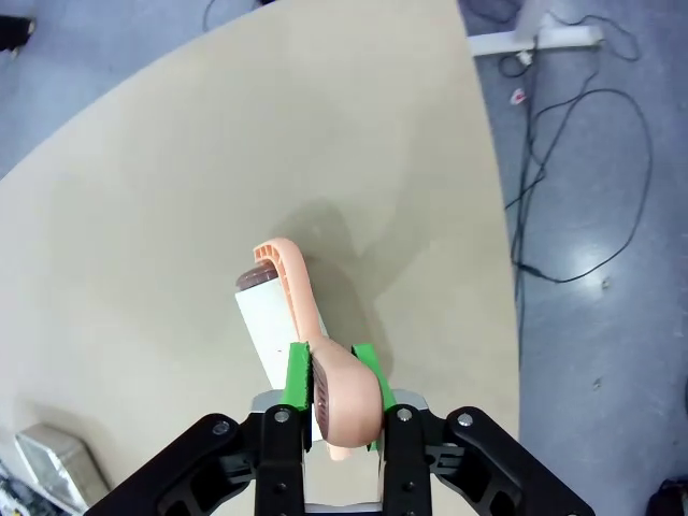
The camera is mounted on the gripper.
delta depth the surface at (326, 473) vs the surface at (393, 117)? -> Close to 0.073 m.
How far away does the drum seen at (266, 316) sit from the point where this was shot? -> About 0.201 m from the camera.
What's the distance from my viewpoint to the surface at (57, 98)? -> I'd estimate 1.452 m.
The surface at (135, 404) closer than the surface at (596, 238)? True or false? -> True
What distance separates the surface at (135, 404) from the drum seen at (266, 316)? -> Close to 0.252 m.
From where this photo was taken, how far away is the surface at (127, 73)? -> About 1.282 m from the camera.
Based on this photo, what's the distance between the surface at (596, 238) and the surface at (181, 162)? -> I'd say 1.058 m.
